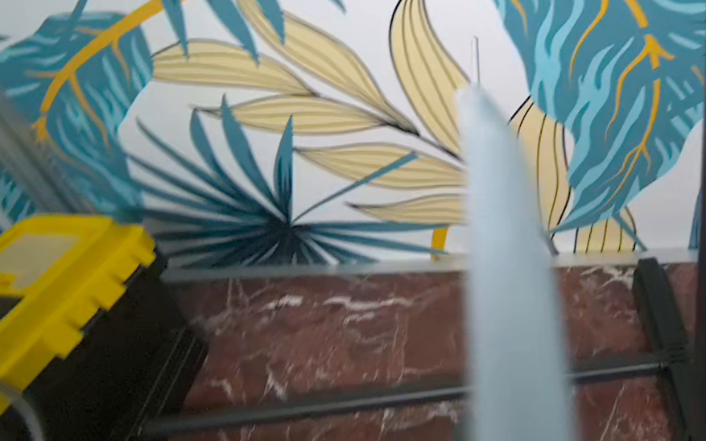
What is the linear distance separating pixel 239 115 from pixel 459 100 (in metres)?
0.28

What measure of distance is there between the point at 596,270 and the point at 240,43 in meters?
0.48

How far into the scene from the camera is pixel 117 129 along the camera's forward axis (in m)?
0.79

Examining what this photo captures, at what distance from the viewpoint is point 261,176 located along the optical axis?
761mm

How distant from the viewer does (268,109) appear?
685 mm

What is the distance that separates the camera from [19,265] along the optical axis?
685mm

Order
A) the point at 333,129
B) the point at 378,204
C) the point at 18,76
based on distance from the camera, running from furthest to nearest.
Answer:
1. the point at 18,76
2. the point at 378,204
3. the point at 333,129

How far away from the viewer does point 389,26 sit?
22.10 inches

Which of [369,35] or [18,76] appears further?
[18,76]

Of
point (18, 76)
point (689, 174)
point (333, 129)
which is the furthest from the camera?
point (18, 76)

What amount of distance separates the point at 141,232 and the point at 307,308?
0.20 m

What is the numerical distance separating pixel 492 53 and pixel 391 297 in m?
0.32

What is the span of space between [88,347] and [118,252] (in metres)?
0.09

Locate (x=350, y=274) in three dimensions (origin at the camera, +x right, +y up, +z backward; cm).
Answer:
(0.4, -6.3, -78.1)

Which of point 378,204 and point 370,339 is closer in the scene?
point 370,339

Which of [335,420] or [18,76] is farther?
[18,76]

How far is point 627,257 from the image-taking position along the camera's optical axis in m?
0.62

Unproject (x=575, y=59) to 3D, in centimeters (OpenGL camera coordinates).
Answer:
(22.6, 15.3, -50.9)

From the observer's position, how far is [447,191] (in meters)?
0.68

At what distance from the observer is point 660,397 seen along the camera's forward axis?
1.594 feet

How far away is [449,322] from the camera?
2.116ft

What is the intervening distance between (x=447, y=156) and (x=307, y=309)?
10.17 inches

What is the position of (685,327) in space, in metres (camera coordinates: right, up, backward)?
(0.318, -0.101, -0.483)
